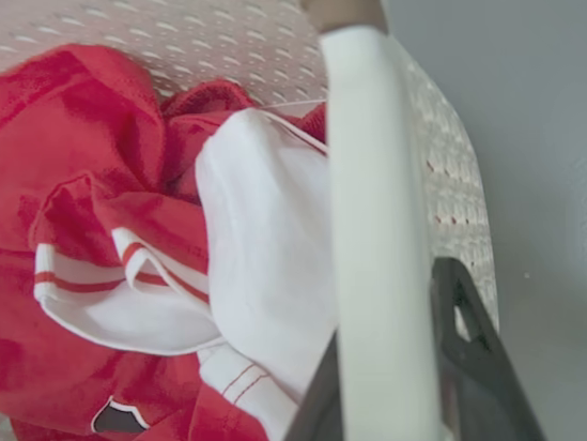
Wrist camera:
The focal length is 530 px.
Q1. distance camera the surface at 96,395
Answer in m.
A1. around 0.227 meters

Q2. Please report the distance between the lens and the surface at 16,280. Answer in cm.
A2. around 21.4 centimeters

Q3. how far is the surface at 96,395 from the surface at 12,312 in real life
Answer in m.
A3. around 0.046 meters

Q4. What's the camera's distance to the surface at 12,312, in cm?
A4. around 22.0 centimeters

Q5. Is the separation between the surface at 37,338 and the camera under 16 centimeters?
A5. nope

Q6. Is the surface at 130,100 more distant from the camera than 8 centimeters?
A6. yep

